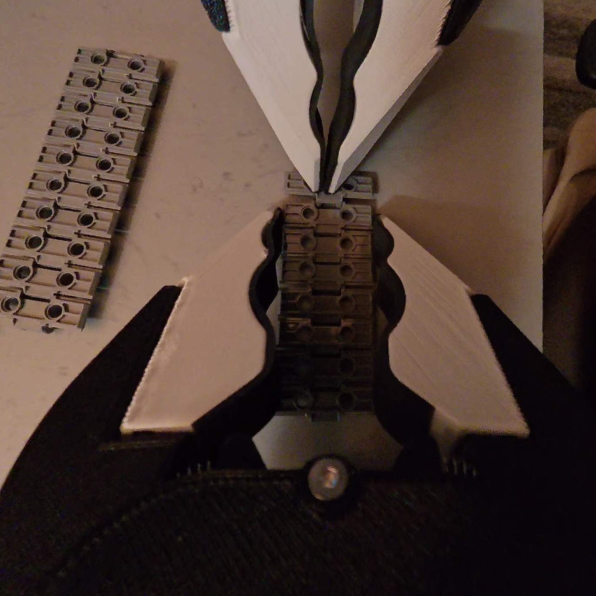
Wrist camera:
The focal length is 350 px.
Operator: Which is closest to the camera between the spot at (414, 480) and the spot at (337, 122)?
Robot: The spot at (414, 480)
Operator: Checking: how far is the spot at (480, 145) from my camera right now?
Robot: 15.1 centimetres
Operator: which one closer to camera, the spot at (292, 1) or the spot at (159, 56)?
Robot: The spot at (292, 1)
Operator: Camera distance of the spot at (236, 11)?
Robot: 8.1 centimetres
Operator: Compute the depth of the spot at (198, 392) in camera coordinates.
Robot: 7.4 centimetres
